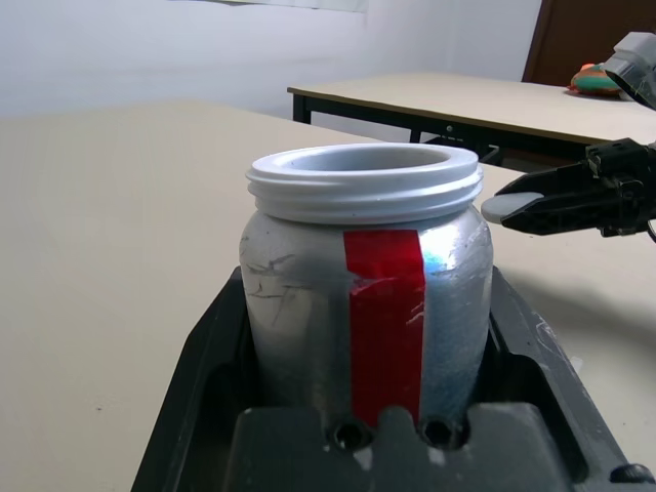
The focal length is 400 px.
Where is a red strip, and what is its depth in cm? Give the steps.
Position in the image: (385, 312)
Opposite edges: (350, 329), (422, 326)
Size in the image = √((422 − 350)² + (329 − 326)²) = 72 px
Real size ≈ 1.3 cm
Distance from the camera = focal length × real size ÷ size in the image = 400 × 1.3 ÷ 72 = 7.2 cm
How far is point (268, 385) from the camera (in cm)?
8.7
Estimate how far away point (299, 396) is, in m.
0.082
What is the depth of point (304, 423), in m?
0.063
